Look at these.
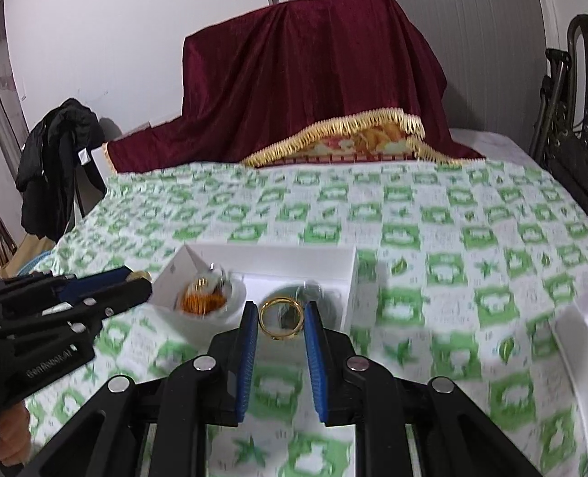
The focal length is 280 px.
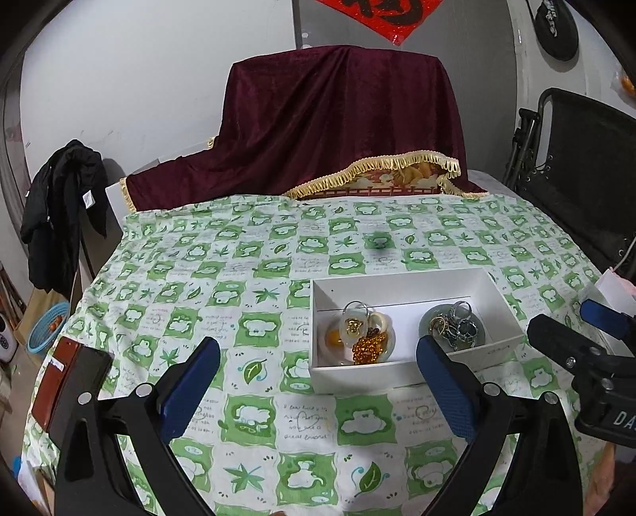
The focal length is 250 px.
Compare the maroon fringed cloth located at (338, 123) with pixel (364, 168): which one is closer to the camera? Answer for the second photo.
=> maroon fringed cloth located at (338, 123)
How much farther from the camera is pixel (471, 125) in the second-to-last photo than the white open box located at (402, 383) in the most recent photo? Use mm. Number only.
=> 446
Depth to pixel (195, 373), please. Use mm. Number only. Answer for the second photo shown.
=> 80
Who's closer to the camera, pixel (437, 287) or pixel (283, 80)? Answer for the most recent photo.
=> pixel (437, 287)
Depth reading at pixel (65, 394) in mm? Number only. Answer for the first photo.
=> 183
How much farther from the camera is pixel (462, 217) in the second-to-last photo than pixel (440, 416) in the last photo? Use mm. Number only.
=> 157
